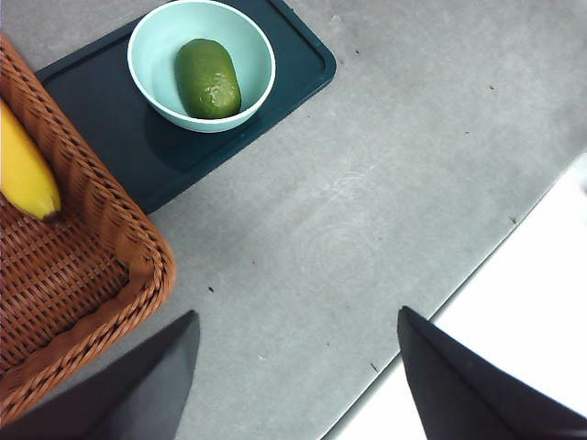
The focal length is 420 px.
1. Give the vector from the gripper fingertips to the olive-green avocado in mm, in the camera frame with x right, y down, z forward.
(-81, -155, 241)
